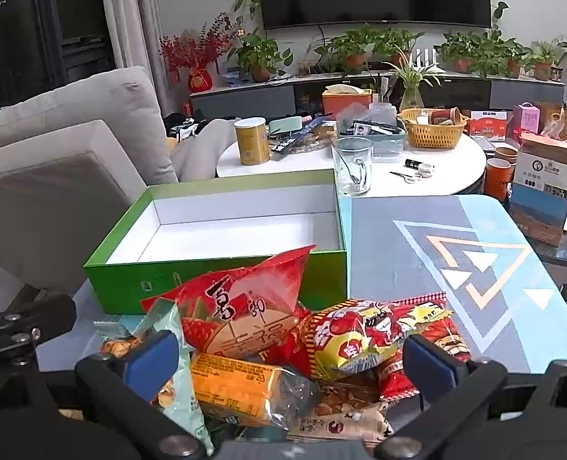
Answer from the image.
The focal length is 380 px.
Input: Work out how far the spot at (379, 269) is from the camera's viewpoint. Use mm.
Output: Close to 412 mm.
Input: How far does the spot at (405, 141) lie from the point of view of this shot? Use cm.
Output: Roughly 101.3 cm from the viewpoint.
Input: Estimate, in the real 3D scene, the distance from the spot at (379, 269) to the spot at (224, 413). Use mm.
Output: 245 mm or so.
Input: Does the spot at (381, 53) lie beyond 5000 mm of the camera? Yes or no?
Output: No
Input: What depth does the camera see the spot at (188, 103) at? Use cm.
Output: I'd say 236.3 cm.
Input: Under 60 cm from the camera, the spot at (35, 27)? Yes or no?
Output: No
